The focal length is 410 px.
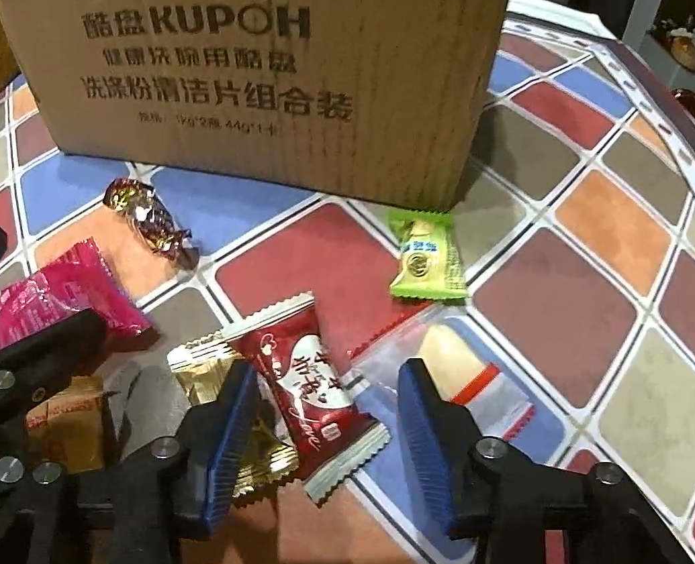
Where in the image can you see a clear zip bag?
(456, 373)

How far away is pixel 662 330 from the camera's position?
16.1cm

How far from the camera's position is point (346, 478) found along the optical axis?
127mm

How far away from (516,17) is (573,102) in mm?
191

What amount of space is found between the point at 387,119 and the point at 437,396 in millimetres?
102

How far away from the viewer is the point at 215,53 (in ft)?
0.438

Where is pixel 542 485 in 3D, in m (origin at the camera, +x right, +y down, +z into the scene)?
(0.039, 0.041, 0.070)

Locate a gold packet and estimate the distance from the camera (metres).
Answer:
[204, 360], 0.137 metres

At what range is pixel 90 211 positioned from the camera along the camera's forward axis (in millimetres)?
184

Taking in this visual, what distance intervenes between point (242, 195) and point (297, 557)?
15.8cm

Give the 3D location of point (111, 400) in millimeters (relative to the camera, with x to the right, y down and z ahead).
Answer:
(-88, 46, 134)

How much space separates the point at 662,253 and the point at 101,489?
26.7 centimetres

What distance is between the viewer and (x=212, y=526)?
6.6cm

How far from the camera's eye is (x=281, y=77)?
139mm

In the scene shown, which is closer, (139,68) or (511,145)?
(139,68)

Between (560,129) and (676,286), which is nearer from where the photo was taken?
(676,286)

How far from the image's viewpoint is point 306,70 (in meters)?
0.135

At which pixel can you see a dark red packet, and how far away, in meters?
(315,393), 0.125 meters

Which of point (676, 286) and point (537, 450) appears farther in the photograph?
point (676, 286)

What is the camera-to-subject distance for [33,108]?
9.51 inches
